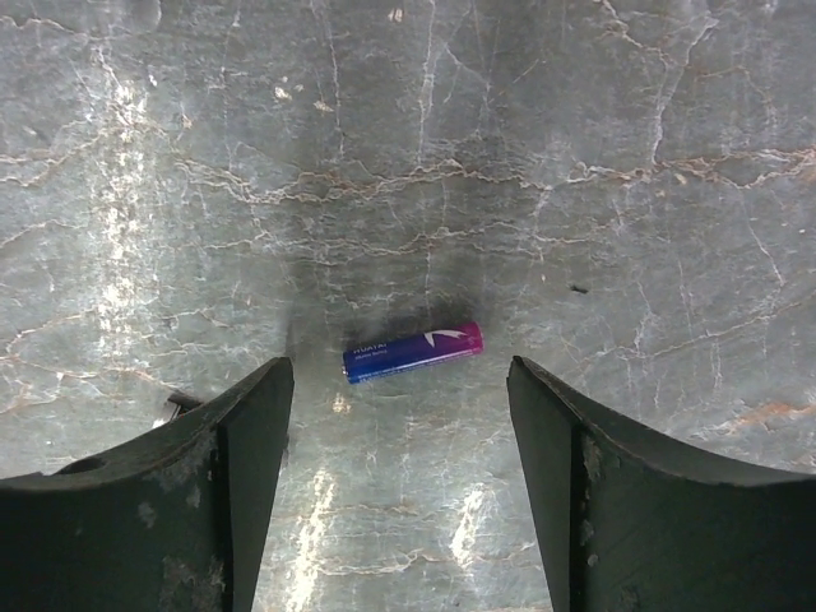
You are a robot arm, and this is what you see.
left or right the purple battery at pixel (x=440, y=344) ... right
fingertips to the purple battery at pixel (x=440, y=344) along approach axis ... 0.008 m
